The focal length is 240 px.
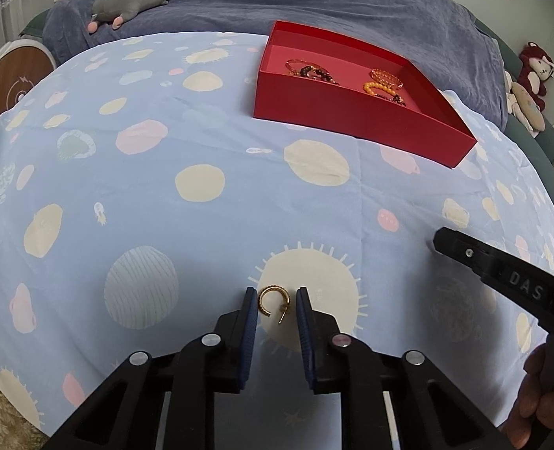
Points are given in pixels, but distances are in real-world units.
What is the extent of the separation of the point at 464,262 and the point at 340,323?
96mm

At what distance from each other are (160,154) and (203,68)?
6.59 inches

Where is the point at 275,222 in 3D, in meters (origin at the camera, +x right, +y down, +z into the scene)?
(-0.001, -0.002, 0.153)

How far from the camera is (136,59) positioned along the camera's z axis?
0.870 feet

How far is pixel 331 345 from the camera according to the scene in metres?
0.076

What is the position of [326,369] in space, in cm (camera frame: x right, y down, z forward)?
(1.6, 4.7, 6.8)

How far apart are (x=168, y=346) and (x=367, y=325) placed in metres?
0.112

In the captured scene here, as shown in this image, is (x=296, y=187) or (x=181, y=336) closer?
(x=181, y=336)

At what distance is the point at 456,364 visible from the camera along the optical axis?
11.7 cm

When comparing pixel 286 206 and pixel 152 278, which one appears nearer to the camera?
pixel 152 278

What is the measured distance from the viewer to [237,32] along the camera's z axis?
630 millimetres

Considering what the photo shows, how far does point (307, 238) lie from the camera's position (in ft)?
0.494

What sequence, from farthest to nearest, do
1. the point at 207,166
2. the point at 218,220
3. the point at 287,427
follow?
the point at 207,166 → the point at 218,220 → the point at 287,427

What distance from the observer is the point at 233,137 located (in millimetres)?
188

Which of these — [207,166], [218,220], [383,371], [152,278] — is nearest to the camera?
[383,371]

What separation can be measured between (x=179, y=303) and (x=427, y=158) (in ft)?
0.889

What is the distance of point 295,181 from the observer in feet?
0.566

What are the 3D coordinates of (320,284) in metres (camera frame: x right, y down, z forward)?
(0.025, 0.034, 0.137)

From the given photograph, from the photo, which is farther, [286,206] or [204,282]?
[286,206]

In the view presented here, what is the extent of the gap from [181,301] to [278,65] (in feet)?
1.013

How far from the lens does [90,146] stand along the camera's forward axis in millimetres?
163

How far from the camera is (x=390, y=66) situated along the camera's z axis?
33.0 centimetres

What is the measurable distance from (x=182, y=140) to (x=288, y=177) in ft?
0.302
